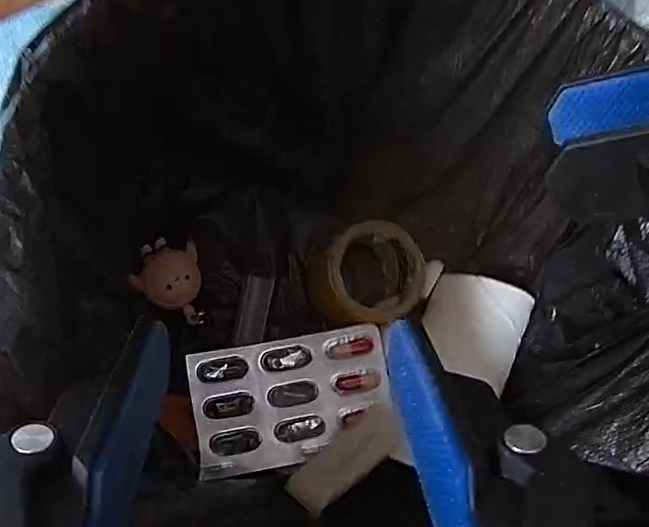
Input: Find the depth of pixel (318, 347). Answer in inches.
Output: Depth: 10.3 inches.
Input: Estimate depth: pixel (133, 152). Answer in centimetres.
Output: Its depth is about 18.2 centimetres.
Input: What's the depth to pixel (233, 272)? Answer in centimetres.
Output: 28.1 centimetres from the camera.
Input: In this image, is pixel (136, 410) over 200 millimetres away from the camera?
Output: no
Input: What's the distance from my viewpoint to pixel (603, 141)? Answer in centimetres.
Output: Pixel (603, 141) sits about 9.2 centimetres away.
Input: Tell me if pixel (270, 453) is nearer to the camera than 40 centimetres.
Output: yes
